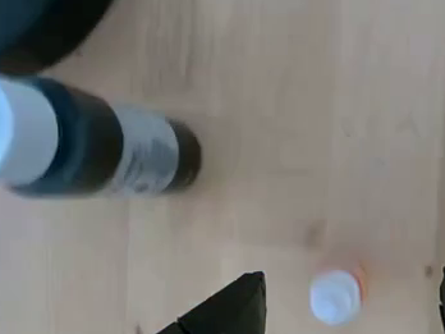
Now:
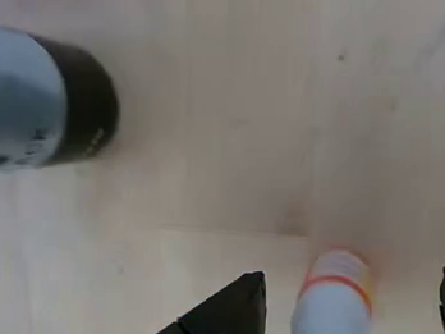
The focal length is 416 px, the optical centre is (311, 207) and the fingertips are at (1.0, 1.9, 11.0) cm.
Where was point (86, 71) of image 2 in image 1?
[187, 136]
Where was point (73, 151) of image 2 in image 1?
[177, 184]
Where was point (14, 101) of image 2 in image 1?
[157, 153]
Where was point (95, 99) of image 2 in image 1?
[190, 152]
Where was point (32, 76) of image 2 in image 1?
[165, 139]
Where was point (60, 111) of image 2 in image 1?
[176, 160]
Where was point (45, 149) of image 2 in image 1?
[164, 182]
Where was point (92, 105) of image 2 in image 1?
[189, 156]
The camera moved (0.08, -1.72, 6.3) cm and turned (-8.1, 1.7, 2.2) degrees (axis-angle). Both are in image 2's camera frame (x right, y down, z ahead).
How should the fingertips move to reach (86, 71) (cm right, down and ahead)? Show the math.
In image 1: (187, 136)
Lens distortion: small
Without the rotation = (187, 136) rotated by (8.1, -1.7, -2.2) degrees = (165, 78)
Shift in x = 165 - 86 = 79 px
Pixels from centre = 165 - 311 = -146 px
Depth = (focal length * move right - pixels from centre * move ahead) / shift = (416 * 0.08 - (-146) * 6.3) / 79 = (33.28 - (-919.8)) / 79 = 953.08 / 79 = 12.1 cm
Right of the camera = (x - centre x) * depth / focal length = (86 - 311) * 12.1 / 416 = -6.5 cm
Down from the camera = (y - centre y) * depth / focal length = (71 - 207) * 12.1 / 416 = -4.0 cm
Offset = (right, down, depth) - fingertips = (-6.5, -4.0, 12.1) - (1.0, 1.9, 11.0) = (-7.5, -5.9, 1.1) cm
Between the fingers? no
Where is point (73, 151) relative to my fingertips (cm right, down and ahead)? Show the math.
In image 1: (177, 184)
Lens distortion: small
Without the rotation = (177, 184) rotated by (8.1, -1.7, -2.2) degrees = (159, 129)
Shift in x = 159 - 73 = 86 px
Pixels from centre = 159 - 311 = -152 px
Depth = (focal length * move right - pixels from centre * move ahead) / shift = (416 * 0.08 - (-152) * 6.3) / 86 = (33.28 - (-957.6)) / 86 = 990.88 / 86 = 11.5 cm
Right of the camera = (x - centre x) * depth / focal length = (73 - 311) * 11.5 / 416 = -6.6 cm
Down from the camera = (y - centre y) * depth / focal length = (151 - 207) * 11.5 / 416 = -1.5 cm
Offset = (right, down, depth) - fingertips = (-6.6, -1.5, 11.5) - (1.0, 1.9, 11.0) = (-7.6, -3.4, 0.5) cm
Between the fingers? no
